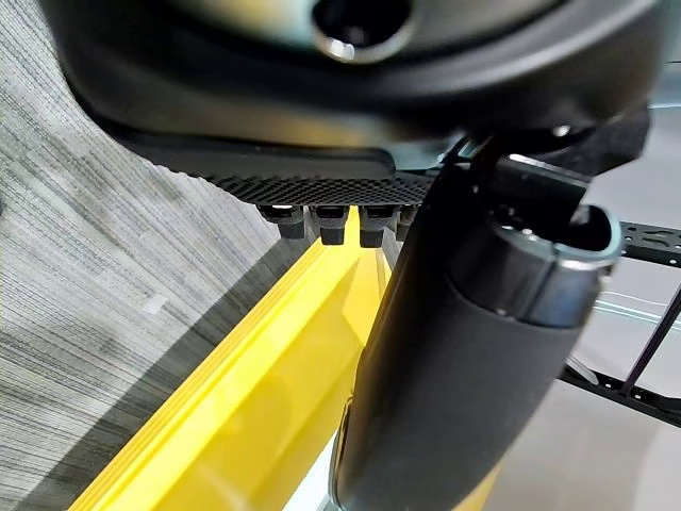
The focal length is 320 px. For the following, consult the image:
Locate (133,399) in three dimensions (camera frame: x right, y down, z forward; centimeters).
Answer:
(-46.1, 26.2, 66.6)

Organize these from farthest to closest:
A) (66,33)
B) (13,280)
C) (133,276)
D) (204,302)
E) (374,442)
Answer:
(204,302) → (133,276) → (13,280) → (374,442) → (66,33)

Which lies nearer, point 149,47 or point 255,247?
point 149,47

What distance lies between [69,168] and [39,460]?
521mm

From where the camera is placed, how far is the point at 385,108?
1.99 inches

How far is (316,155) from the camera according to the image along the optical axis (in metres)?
0.062

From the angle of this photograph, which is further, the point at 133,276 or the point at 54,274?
the point at 133,276

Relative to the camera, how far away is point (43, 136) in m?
0.464

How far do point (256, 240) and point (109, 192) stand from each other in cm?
29.9

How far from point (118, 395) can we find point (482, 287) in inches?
31.77

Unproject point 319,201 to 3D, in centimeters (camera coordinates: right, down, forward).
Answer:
(-1.2, -2.3, 10.4)

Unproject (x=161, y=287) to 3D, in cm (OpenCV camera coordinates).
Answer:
(-39.4, 3.2, 64.8)

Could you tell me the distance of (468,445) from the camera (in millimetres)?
70

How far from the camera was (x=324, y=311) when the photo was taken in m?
0.711

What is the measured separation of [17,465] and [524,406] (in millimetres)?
849

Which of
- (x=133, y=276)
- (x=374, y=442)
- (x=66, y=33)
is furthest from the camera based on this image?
(x=133, y=276)

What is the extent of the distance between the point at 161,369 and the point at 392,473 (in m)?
0.763

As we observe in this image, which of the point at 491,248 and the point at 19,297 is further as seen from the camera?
the point at 19,297

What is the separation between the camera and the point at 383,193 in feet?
0.301

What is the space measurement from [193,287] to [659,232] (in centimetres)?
86.1

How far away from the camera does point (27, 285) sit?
500 mm

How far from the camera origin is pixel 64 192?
1.644ft

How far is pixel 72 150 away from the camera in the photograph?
493mm
